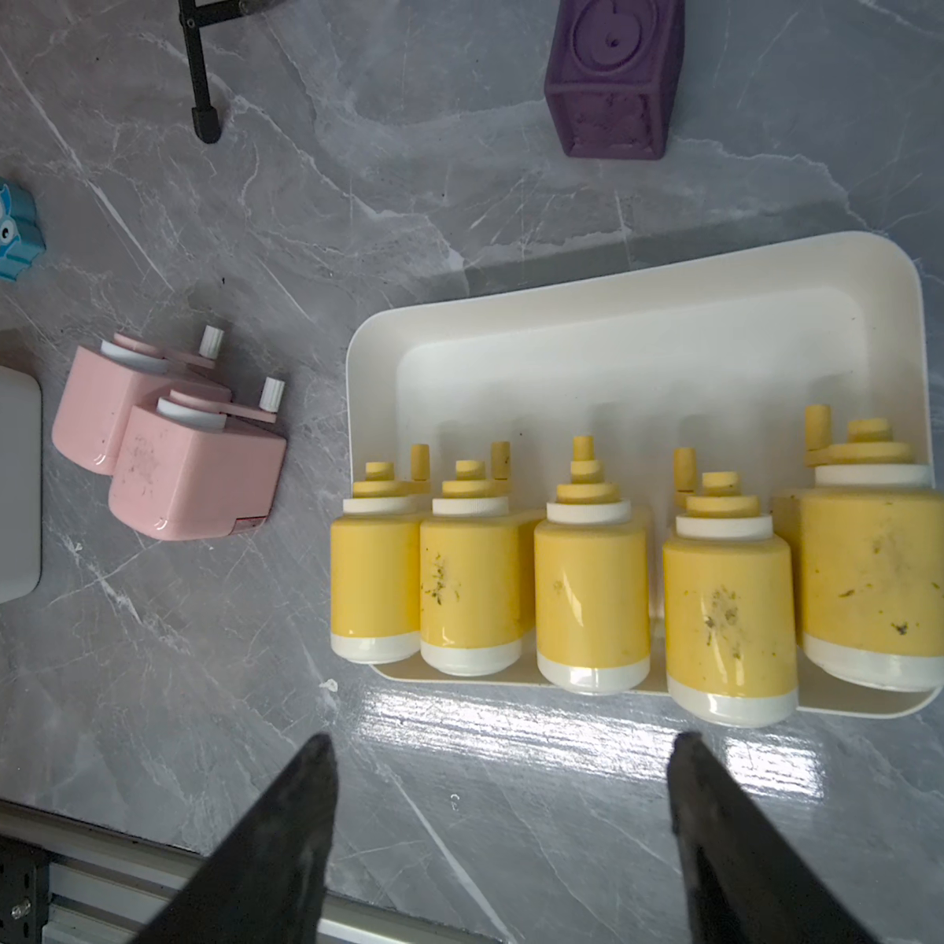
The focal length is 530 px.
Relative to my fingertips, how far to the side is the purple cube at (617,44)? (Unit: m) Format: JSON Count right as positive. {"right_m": 0.050}
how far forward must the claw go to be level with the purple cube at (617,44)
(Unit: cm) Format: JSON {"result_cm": 23.3}
